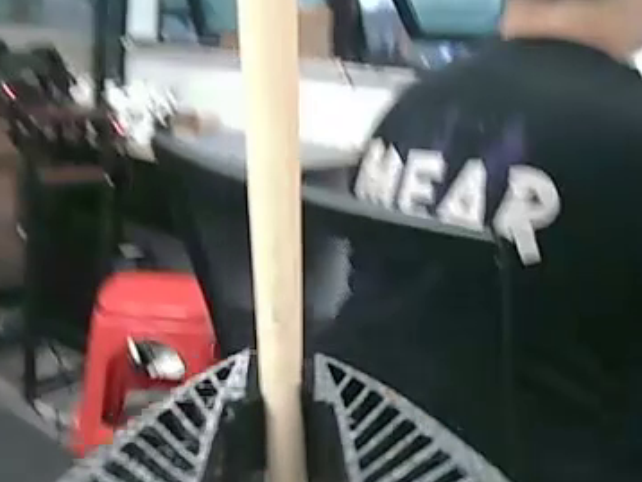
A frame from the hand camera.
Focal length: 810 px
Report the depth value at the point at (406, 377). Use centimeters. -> 69 cm
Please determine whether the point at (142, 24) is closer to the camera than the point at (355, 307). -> no
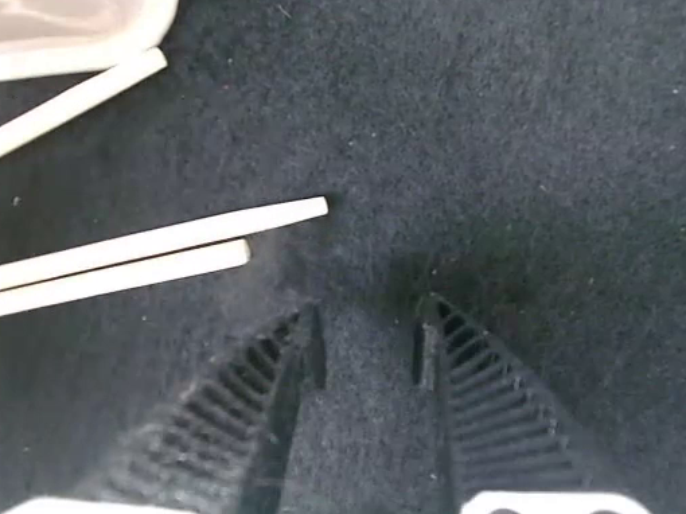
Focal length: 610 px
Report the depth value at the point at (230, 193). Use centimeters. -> 15 cm
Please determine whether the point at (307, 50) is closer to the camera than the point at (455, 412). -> no
